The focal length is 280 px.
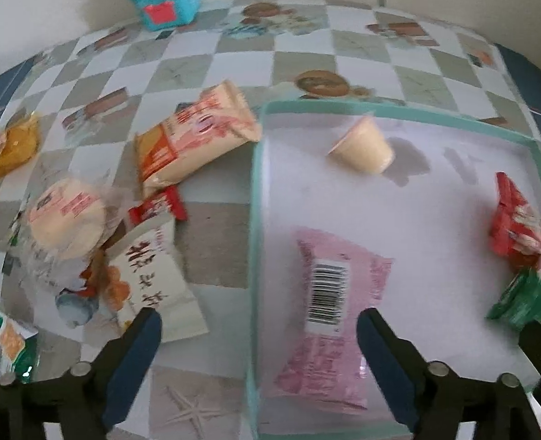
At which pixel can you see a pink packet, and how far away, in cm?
[328,315], 13.9 cm

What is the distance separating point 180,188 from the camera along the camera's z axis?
0.214 m

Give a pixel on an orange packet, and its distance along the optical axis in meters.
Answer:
(194, 136), 0.183 meters

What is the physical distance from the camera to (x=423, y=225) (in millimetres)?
194

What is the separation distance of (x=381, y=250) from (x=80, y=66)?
44.7cm

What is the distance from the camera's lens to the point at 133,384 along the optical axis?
0.072 metres

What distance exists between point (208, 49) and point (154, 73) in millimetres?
68

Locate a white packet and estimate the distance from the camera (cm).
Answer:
[155, 283], 17.0 cm

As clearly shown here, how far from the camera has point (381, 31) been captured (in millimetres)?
288

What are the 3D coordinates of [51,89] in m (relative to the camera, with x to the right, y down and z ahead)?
(-0.316, -0.199, 0.289)

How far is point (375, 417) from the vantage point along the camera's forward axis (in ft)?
0.486

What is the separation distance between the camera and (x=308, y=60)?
26.4cm

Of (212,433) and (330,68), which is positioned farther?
(330,68)

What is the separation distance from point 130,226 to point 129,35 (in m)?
0.317

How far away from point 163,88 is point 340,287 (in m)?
0.256

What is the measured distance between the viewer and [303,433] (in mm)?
147

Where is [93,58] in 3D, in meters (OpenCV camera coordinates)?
(-0.252, -0.241, 0.303)

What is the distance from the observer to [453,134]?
216mm

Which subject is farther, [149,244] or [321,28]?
[321,28]

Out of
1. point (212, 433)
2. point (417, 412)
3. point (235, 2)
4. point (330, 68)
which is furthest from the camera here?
point (235, 2)
